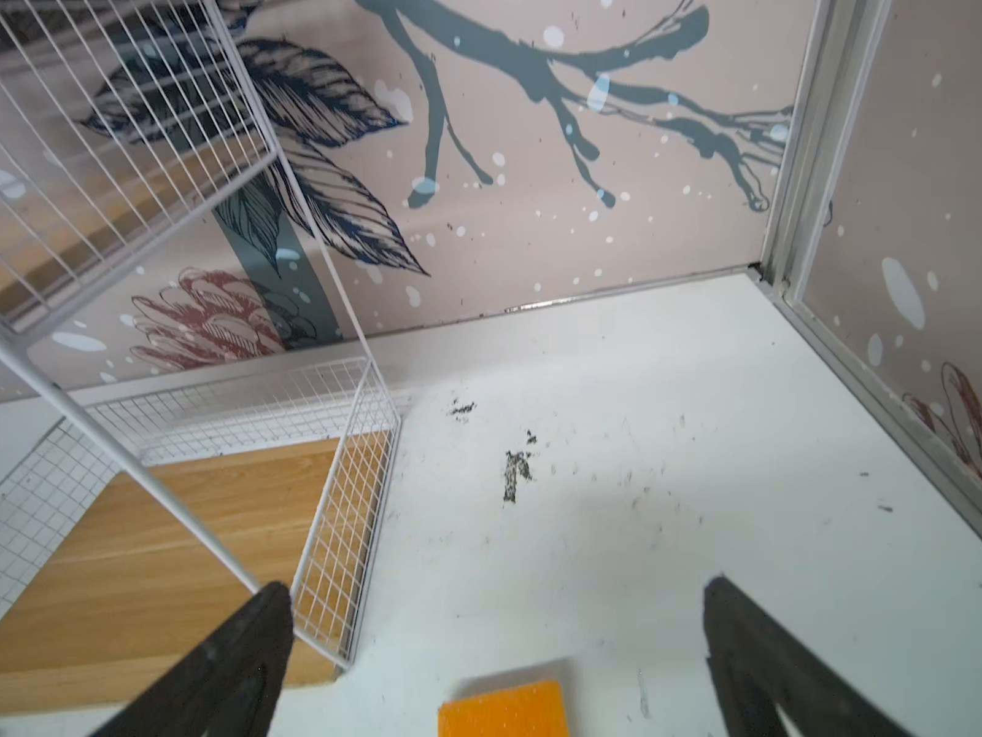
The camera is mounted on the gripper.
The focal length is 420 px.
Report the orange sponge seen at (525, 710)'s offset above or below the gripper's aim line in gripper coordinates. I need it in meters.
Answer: down: 0.166
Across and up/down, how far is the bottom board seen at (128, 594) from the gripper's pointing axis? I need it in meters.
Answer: left: 0.280, down: 0.204
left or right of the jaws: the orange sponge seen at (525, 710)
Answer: right
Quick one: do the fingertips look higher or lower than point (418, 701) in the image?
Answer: higher
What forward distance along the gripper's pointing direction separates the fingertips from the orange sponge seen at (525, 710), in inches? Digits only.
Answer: 2.2
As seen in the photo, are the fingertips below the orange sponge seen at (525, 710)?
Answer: no
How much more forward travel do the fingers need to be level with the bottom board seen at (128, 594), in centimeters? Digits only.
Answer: 14.9
